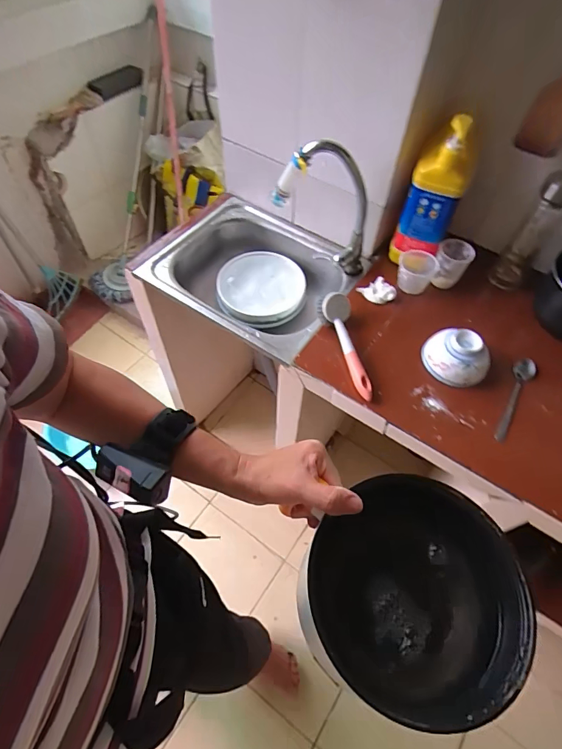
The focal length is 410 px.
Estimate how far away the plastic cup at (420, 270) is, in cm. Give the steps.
Edge pixels: (417, 250), (417, 295)
Actual span parallel to the image plane ≈ 8.7 cm
Span in the image = 295 - 250 = 45 px
Depth = focal length × actual span / span in the image = 410 × 8.7 / 45 = 79.3 cm
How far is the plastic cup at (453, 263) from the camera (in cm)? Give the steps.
Edge pixels: (460, 239), (445, 289)
Actual span parallel to the image plane ≈ 10.1 cm
Span in the image = √((460 - 445)² + (289 - 239)²) = 52 px
Depth = focal length × actual span / span in the image = 410 × 10.1 / 52 = 79.6 cm
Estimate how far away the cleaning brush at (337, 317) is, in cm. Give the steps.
Edge pixels: (335, 292), (364, 401)
Actual span parallel to the image plane ≈ 19.1 cm
Span in the image = √((364 - 335)² + (401 - 292)²) = 113 px
Depth = focal length × actual span / span in the image = 410 × 19.1 / 113 = 69.3 cm
